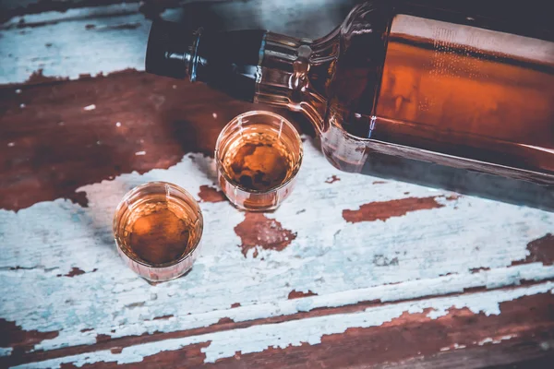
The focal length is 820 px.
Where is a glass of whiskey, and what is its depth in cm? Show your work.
Pixel: (258, 160)
Edge pixels: (251, 210), (264, 112)
Size in the image = sqrt((264 - 251)^2 + (210 - 112)^2) = 99 px
True size ≈ 6.0 cm
Depth = focal length * true size / size in the image = 820 * 6.0 / 99 = 49.7 cm
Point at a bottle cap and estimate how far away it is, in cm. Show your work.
Pixel: (169, 49)
Edge pixels: (168, 76), (170, 22)
Size in the image = sqrt((170 - 168)^2 + (76 - 22)^2) = 54 px
True size ≈ 2.8 cm
Depth = focal length * true size / size in the image = 820 * 2.8 / 54 = 42.5 cm
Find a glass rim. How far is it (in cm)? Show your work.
Pixel: (136, 191)
Edge pixels: (123, 196), (194, 251)
Size in the image = sqrt((194 - 123)^2 + (251 - 196)^2) = 90 px
True size ≈ 5.1 cm
Depth = focal length * true size / size in the image = 820 * 5.1 / 90 = 46.5 cm
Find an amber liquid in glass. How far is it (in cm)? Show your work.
Pixel: (258, 160)
Edge pixels: (226, 153), (293, 169)
Size in the image = sqrt((293 - 226)^2 + (169 - 153)^2) = 69 px
True size ≈ 4.1 cm
Depth = focal length * true size / size in the image = 820 * 4.1 / 69 = 48.7 cm
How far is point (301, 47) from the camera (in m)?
0.470
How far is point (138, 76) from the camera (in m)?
0.505
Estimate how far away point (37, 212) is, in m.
0.491
